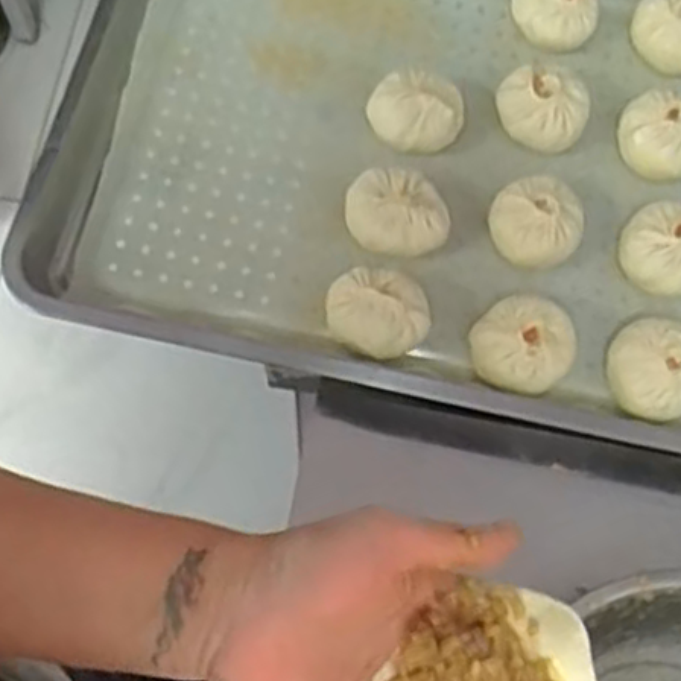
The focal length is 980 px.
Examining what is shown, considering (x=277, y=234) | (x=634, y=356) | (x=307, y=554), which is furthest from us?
(x=277, y=234)

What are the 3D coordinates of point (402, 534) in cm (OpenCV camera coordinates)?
(2.6, 8.1, 40.8)

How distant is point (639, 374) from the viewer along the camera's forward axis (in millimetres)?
623

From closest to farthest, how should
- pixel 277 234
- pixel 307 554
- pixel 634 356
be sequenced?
pixel 307 554
pixel 634 356
pixel 277 234

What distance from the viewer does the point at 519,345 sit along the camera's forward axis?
62.4cm

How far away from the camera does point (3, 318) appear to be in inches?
62.36

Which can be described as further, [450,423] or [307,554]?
[450,423]

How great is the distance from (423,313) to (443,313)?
4.7 centimetres

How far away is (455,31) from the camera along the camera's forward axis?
75.8 centimetres

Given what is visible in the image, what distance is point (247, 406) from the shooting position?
5.170 ft

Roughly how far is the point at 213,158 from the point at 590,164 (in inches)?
10.90

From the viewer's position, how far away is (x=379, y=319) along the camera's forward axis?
628 mm

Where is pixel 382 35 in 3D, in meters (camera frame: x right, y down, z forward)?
(0.032, -0.233, 0.750)

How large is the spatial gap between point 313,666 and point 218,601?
4.8cm

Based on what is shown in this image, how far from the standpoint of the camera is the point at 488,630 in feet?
1.298

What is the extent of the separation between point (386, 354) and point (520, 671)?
0.901 feet

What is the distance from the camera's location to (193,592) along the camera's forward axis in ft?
1.283

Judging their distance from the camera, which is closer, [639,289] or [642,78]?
[639,289]

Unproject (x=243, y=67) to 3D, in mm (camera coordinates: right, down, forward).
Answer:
(-73, -207, 746)

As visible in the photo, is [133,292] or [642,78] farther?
[642,78]

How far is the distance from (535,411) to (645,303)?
124 mm

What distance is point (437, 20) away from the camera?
0.759 m

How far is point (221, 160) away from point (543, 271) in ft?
0.806
